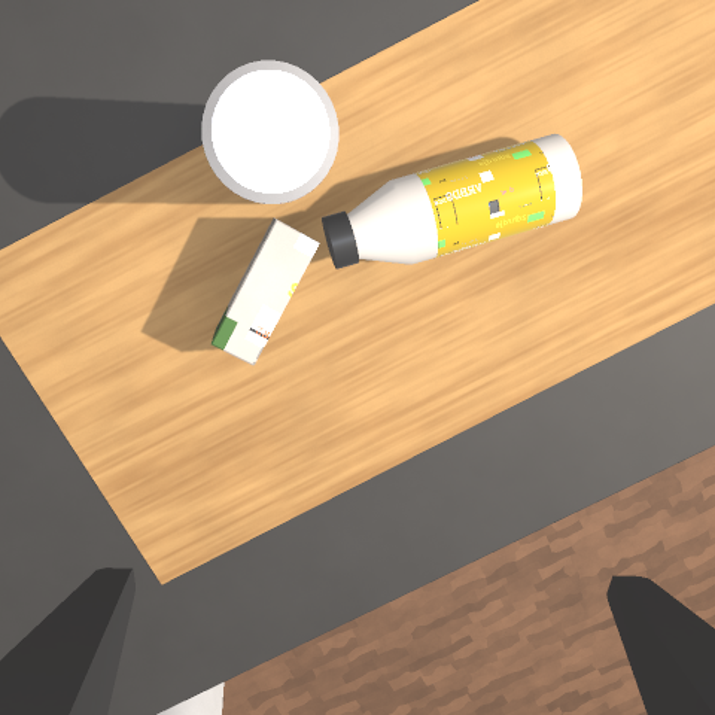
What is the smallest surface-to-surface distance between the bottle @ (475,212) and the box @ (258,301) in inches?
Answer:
0.3
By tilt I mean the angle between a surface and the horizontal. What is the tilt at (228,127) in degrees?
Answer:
0
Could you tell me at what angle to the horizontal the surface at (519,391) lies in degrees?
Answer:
1
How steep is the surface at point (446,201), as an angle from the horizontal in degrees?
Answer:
15
